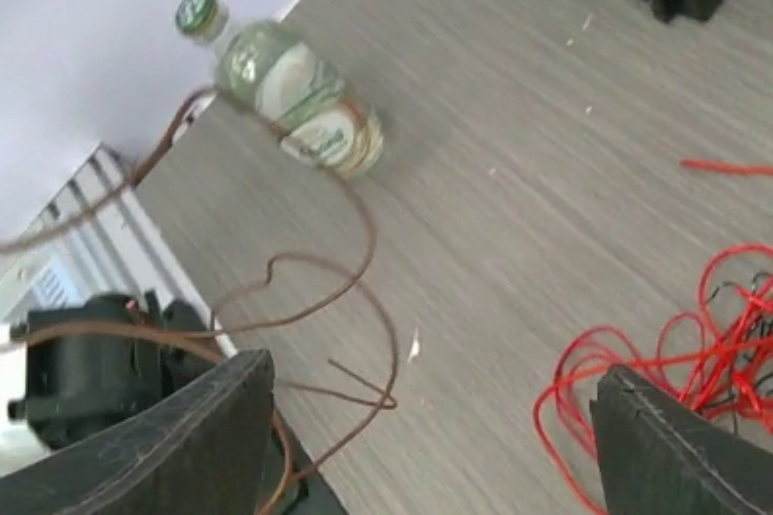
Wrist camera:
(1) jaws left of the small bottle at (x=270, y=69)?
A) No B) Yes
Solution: A) No
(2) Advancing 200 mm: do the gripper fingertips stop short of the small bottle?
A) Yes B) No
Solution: A) Yes
